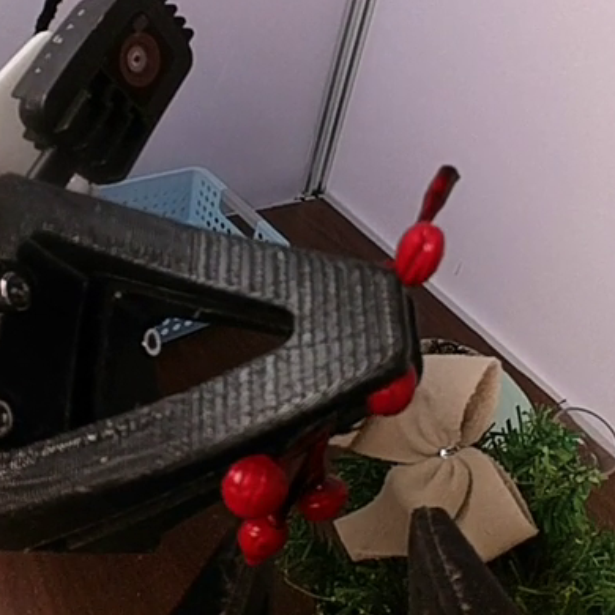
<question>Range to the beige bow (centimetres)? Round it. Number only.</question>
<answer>19</answer>
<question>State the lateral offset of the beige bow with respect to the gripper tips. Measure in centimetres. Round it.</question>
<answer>right by 4</answer>
